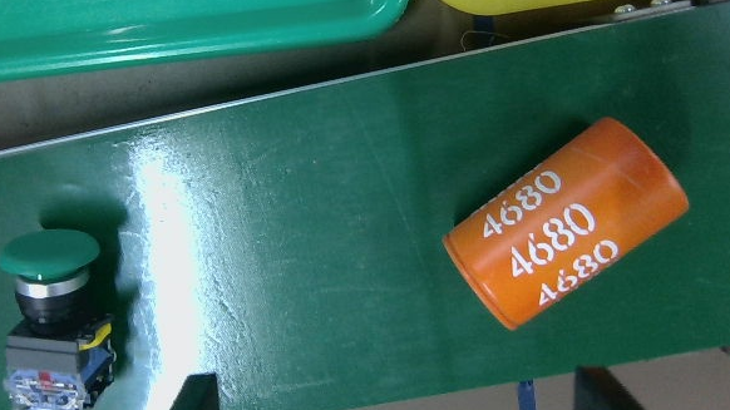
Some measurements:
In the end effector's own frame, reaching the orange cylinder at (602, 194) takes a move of 8 cm right, 4 cm up and 5 cm forward.
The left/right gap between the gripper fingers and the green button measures 14 cm left.
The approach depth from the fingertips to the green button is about 8 cm.
